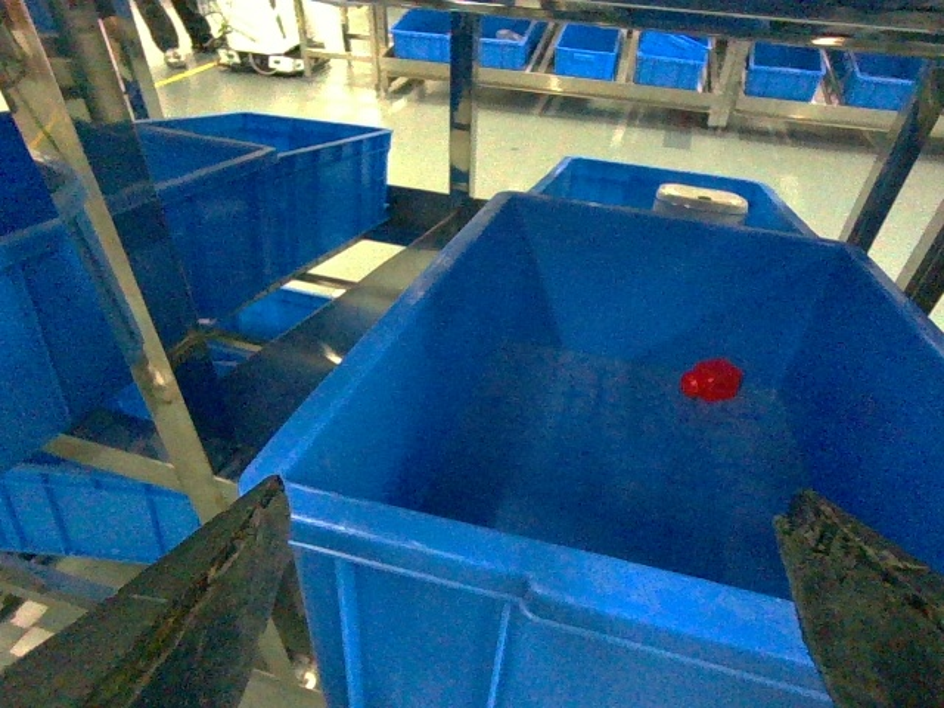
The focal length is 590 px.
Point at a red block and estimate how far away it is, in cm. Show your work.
Pixel: (714, 379)
Opposite edges: (680, 380), (741, 380)
Apparent span = 741 - 680 = 61 px
True span ~ 6.3 cm
Depth = focal length * true span / apparent span = 590 * 6.3 / 61 = 60.9 cm
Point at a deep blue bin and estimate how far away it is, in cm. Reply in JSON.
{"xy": [531, 584], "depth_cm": 19.4}
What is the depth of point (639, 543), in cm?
45.0
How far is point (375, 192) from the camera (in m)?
1.054
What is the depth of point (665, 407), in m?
0.603
